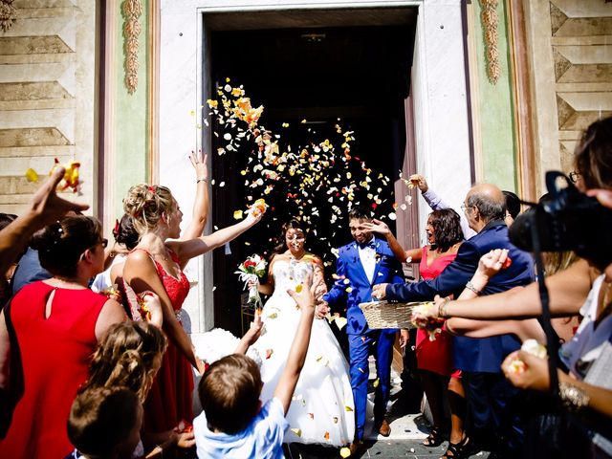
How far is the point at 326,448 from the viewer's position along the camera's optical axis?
3.92m

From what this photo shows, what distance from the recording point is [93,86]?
5.33 m

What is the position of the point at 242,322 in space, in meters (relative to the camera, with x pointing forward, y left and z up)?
(6.42, 0.91, -1.33)

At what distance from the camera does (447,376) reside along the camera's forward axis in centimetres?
406

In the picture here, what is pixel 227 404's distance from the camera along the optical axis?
1891 mm

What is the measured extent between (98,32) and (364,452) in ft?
18.0

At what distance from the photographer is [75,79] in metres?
5.36

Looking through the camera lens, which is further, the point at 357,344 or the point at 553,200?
the point at 357,344

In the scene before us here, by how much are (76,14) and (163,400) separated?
4.86m

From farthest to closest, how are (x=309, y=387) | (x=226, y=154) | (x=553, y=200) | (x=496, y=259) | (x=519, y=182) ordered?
(x=226, y=154) → (x=519, y=182) → (x=309, y=387) → (x=496, y=259) → (x=553, y=200)

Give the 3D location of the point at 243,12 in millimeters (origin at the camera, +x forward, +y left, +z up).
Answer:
(5477, 765, 2644)

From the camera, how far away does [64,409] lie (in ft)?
6.47

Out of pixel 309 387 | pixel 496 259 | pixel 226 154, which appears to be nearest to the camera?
pixel 496 259

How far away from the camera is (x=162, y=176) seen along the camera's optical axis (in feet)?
17.4

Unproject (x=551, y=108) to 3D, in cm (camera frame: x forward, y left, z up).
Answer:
(509, -278, 137)

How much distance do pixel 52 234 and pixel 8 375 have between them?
2.12 ft

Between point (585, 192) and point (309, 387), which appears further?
point (309, 387)

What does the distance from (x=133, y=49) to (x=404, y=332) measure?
458 centimetres

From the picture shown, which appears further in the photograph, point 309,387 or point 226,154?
point 226,154

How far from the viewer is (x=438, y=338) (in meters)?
4.05

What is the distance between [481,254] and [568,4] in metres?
3.90

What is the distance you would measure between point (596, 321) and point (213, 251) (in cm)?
476

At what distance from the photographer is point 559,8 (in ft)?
16.9
